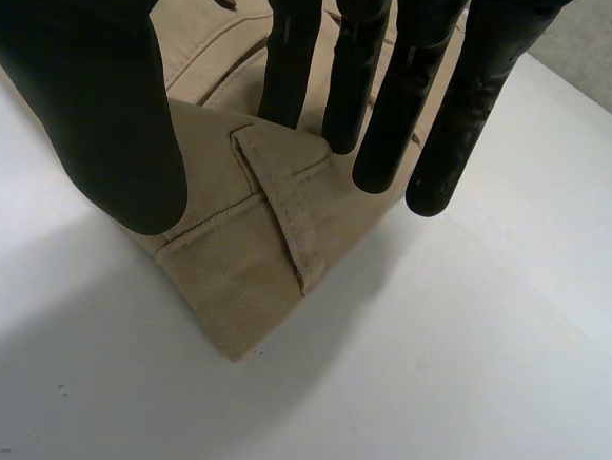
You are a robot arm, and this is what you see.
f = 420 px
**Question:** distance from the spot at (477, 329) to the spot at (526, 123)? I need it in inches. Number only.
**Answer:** 10.9

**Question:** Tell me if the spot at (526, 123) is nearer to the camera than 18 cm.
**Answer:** No

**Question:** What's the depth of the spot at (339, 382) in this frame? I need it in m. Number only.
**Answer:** 0.134

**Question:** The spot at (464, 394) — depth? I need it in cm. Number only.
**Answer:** 15.3

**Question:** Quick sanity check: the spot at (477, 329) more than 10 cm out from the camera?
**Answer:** Yes

